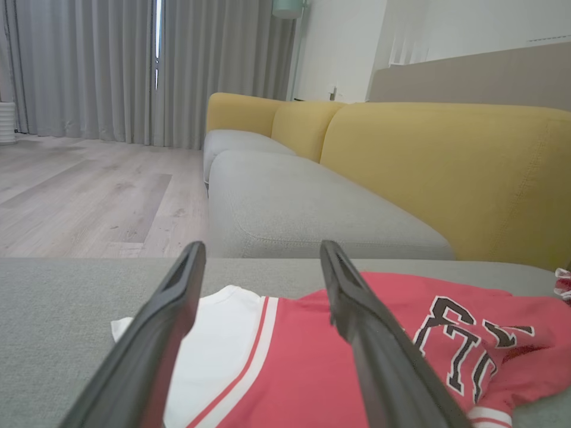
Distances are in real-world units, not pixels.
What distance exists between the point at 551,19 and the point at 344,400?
1.600 meters

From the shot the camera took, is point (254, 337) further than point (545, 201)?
No

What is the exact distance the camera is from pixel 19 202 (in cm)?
128.2

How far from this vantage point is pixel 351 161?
135.6cm

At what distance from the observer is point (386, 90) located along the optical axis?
1.688m

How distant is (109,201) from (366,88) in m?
1.638

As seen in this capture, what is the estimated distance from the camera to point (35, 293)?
26.7 cm

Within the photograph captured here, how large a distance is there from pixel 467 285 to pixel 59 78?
3854 millimetres

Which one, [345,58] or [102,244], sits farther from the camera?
[345,58]

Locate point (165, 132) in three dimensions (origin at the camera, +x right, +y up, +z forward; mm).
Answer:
(-1391, 941, 3291)

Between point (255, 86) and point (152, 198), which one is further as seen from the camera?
point (255, 86)

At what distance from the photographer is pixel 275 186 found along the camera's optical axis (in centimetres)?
85.8

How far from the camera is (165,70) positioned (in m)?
3.093

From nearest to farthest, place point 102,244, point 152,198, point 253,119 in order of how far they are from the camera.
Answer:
point 102,244 < point 152,198 < point 253,119

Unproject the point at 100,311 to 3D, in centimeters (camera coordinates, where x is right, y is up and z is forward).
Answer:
(-17.3, -9.2, 25.3)

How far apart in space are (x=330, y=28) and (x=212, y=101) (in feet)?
3.744

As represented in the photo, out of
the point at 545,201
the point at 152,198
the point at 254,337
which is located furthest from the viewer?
the point at 152,198

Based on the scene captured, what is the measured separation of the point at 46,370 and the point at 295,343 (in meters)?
0.190

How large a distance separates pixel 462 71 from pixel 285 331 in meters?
1.368

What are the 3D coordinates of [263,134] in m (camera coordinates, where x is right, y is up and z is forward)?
(-0.203, 0.732, 2.714)

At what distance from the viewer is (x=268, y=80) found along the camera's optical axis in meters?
3.424

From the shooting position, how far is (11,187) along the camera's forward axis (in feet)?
4.744

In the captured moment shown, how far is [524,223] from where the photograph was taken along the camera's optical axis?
0.693 meters
